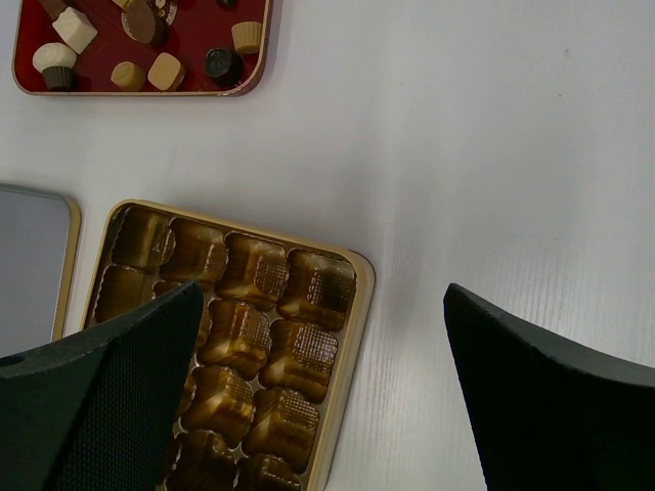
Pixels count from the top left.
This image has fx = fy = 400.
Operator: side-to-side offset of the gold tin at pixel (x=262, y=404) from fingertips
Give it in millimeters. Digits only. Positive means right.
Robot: -40
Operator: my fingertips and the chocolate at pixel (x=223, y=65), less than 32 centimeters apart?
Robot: yep
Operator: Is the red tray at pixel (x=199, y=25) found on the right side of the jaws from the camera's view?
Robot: nope
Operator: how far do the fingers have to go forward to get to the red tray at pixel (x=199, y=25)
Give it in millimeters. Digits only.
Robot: 260
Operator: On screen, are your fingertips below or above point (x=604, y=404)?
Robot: above
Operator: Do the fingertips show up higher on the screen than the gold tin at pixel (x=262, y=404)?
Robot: yep
